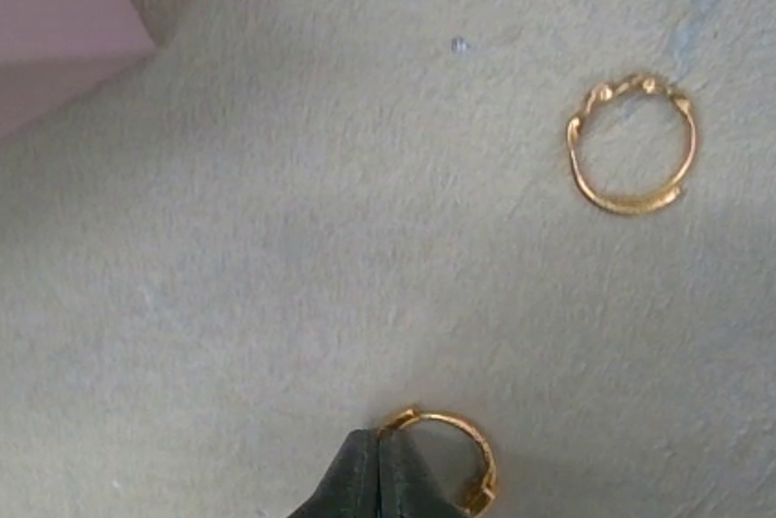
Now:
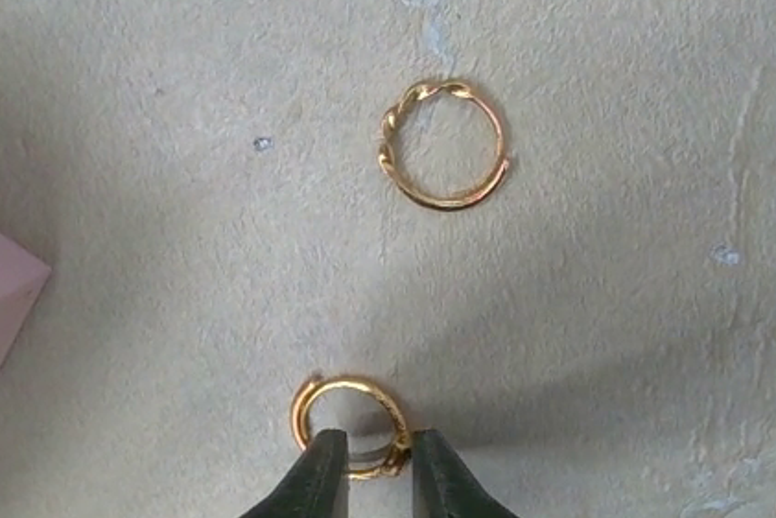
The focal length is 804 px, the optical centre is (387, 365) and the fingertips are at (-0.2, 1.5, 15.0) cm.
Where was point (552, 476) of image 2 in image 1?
[534, 494]
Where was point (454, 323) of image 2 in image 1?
[535, 312]
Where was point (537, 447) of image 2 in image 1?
[539, 461]
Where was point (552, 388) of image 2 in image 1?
[586, 413]
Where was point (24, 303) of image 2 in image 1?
[103, 71]
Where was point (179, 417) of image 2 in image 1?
[200, 272]
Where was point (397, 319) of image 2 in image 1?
[484, 283]
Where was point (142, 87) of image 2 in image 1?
out of view
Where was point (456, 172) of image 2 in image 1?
[624, 175]
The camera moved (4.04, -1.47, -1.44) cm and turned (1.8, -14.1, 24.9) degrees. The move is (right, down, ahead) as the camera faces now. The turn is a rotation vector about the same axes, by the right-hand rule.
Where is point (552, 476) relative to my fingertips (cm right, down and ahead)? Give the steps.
Match in image 1: (534, 494)
Lens distortion: small
With the camera's turn undone = (534, 494) rotated by (-1.8, 14.1, -24.9) degrees = (800, 406)
Shift in x = 800 - 552 = 248 px
Pixels from centre = 800 - 387 = 413 px
Depth = (focal length * move right - pixels from centre * move ahead) / shift = (804 * 4.04 - 413 * (-1.44)) / 248 = (3248.16 - (-594.72)) / 248 = 3842.88 / 248 = 15.5 cm
Right of the camera = (x - centre x) * depth / focal length = (552 - 387) * 15.5 / 804 = 3.2 cm
Down from the camera = (y - centre y) * depth / focal length = (476 - 365) * 15.5 / 804 = 2.1 cm
Offset = (right, down, depth) - fingertips = (3.2, 2.1, 15.5) - (-0.2, 1.5, 15.0) = (3.4, 0.6, 0.5) cm
Would the fingertips close on that exact spot? maybe
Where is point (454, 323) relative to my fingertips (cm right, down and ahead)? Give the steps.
Match in image 1: (535, 312)
Lens distortion: small
With the camera's turn undone = (535, 312) rotated by (-1.8, 14.1, -24.9) degrees = (712, 228)
Shift in x = 712 - 454 = 258 px
Pixels from centre = 712 - 387 = 325 px
Depth = (focal length * move right - pixels from centre * move ahead) / shift = (804 * 4.04 - 325 * (-1.44)) / 258 = (3248.16 - (-468)) / 258 = 3716.16 / 258 = 14.4 cm
Right of the camera = (x - centre x) * depth / focal length = (454 - 387) * 14.4 / 804 = 1.2 cm
Down from the camera = (y - centre y) * depth / focal length = (323 - 365) * 14.4 / 804 = -0.8 cm
Offset = (right, down, depth) - fingertips = (1.2, -0.8, 14.4) - (-0.2, 1.5, 15.0) = (1.4, -2.3, -0.6) cm
Would the fingertips close on that exact spot? no
